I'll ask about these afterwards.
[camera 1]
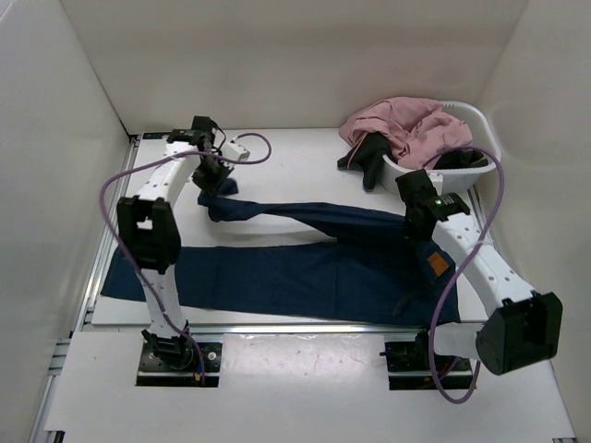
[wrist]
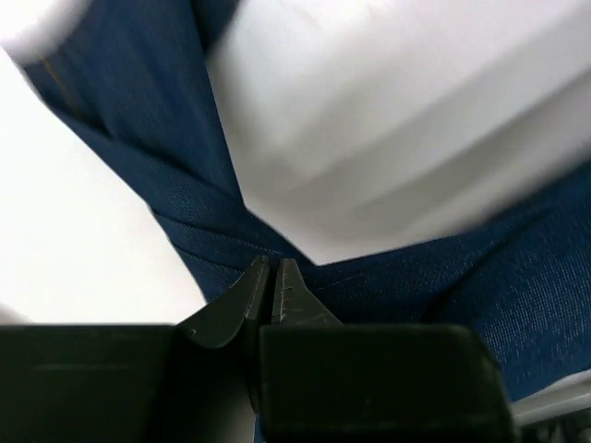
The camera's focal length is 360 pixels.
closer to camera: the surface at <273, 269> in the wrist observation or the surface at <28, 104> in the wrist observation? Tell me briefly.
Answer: The surface at <273, 269> in the wrist observation is closer.
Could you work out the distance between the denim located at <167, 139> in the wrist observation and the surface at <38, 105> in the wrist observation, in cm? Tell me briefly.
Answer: It's about 9 centimeters.
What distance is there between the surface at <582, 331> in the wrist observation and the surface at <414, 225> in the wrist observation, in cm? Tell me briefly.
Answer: Straight line: 11 centimeters.
